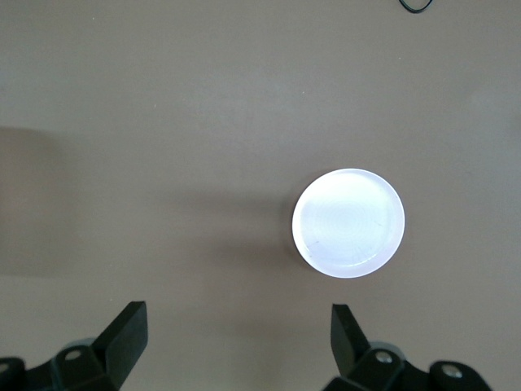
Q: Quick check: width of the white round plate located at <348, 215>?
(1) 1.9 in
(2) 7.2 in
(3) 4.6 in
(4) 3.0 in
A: (2)
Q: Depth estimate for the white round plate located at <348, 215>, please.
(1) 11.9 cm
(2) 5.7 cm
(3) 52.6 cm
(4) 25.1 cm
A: (3)
